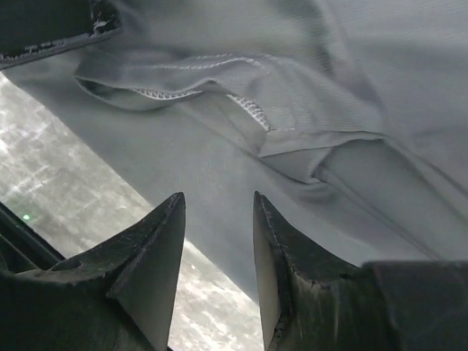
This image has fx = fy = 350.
The sideways correction needed to align the end effector with the grey cloth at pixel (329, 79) is 5.4 cm right.
The remaining forward travel before the fingers are even with the grey cloth is 6.2 cm.
